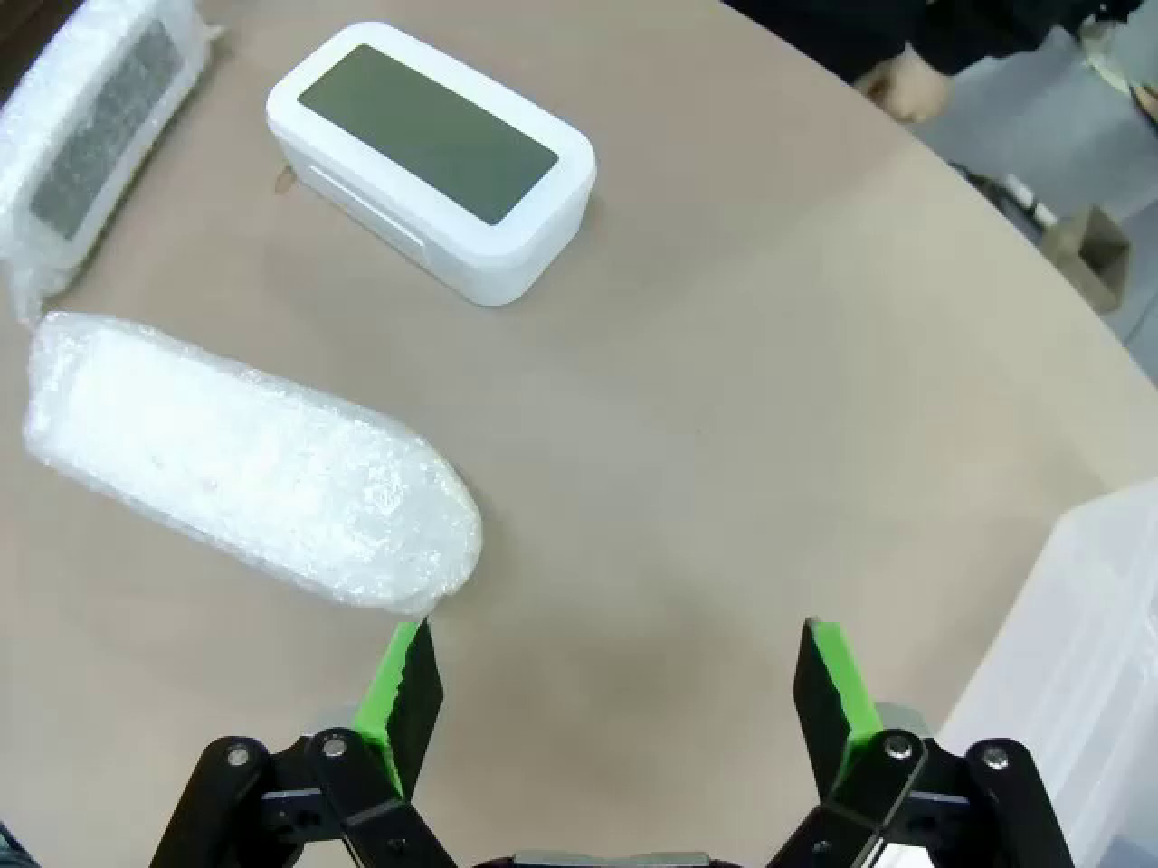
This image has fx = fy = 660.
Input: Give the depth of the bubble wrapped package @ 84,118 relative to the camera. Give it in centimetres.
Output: It's 20.0 cm away.
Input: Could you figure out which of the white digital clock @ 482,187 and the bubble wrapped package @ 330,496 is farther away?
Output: The white digital clock lies farther out.
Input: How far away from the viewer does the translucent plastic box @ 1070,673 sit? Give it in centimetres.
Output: Approximately 19.2 cm.
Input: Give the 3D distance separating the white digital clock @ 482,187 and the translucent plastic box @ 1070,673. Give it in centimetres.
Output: Best guess: 29.1 cm.
